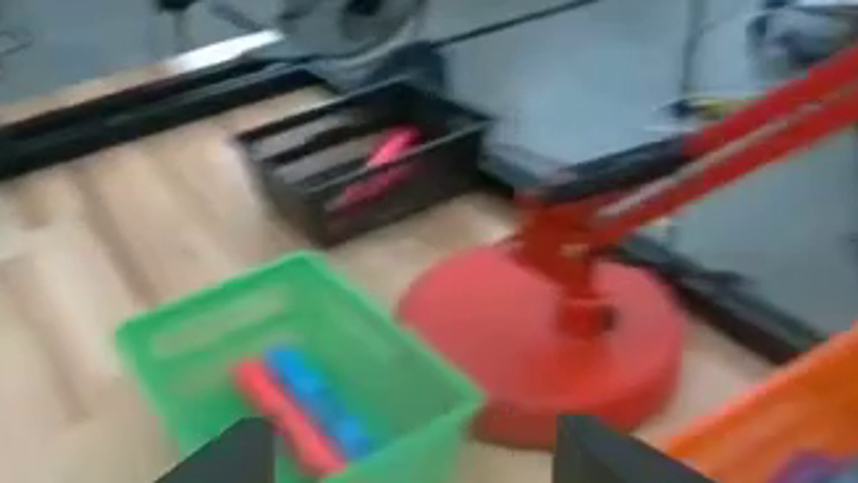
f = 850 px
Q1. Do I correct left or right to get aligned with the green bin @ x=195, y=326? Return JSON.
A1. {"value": "left"}

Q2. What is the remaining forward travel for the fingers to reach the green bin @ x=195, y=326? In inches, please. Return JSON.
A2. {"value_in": 12.1}

